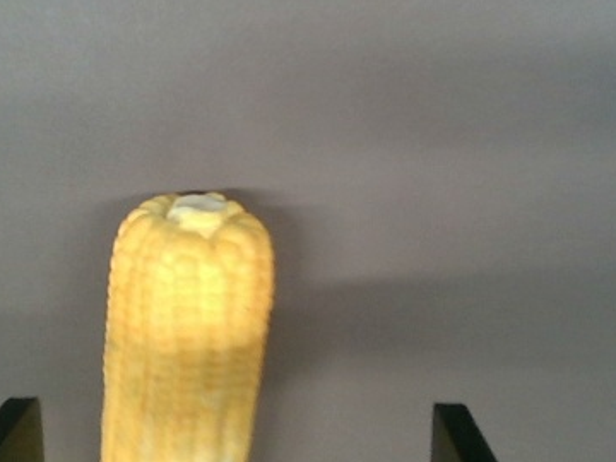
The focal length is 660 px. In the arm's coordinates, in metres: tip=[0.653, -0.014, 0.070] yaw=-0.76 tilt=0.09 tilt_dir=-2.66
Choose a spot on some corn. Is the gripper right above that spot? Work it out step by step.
Corn: pixel (183, 380)
Where the gripper would land: (252, 353)
Offset right in the picture ≈ -0.020 m
Offset up in the picture ≈ -0.005 m
Picture right, in the arm's axes = (cos(yaw), sin(yaw)) = (cos(-0.76), sin(-0.76)) = (0.725, -0.689)
Picture up, in the arm's axes = (-sin(yaw), cos(yaw)) = (0.689, 0.725)
Move = offset right × picture right + offset up × picture up = -0.020 × (0.725, -0.689) + (-0.005) × (0.689, 0.725) = (-0.018, 0.010) m
New position = tip + move = (0.653, -0.014) + (-0.018, 0.010) = (0.635, -0.004) m
Length of the move = √((-0.018)² + 0.010²) = 0.021 m
Lined up (within 0.02 m)? 0.021 ≥ 0.02, so no
